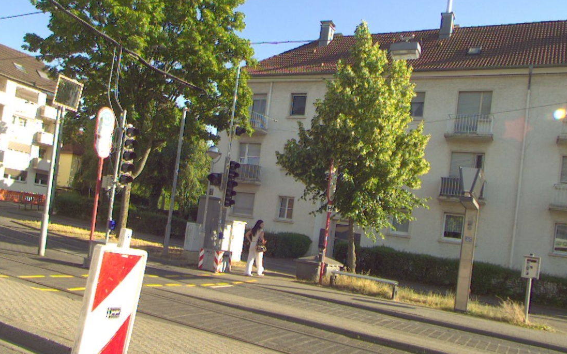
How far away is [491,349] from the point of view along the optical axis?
373 inches

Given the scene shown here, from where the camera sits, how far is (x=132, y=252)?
1673 centimetres

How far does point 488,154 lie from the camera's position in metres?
25.2

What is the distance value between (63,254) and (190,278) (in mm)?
4093

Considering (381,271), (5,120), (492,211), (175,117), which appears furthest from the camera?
(5,120)

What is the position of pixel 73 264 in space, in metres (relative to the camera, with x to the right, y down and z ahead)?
(-5.05, 2.03, 11.78)

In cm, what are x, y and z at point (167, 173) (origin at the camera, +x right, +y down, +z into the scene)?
(-895, -23, 3853)

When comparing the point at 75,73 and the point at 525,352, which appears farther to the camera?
the point at 75,73

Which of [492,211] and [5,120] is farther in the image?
[5,120]

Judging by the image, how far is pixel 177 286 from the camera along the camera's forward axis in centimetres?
1099

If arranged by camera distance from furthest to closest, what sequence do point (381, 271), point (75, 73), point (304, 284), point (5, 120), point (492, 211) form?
point (5, 120), point (492, 211), point (381, 271), point (75, 73), point (304, 284)

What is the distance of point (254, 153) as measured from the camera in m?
30.7

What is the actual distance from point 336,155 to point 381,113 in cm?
169

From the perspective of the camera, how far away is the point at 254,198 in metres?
30.2

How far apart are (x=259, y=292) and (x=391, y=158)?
6.08 metres

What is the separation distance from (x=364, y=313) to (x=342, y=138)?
200 inches

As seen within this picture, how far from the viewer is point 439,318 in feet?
38.3

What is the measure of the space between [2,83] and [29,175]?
949 centimetres

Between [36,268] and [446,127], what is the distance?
2104 cm

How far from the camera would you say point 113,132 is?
12.2m

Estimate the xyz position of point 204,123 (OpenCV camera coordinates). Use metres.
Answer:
(-3.27, -2.09, 20.85)

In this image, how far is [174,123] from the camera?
18.9 meters

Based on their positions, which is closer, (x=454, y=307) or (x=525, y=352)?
(x=525, y=352)
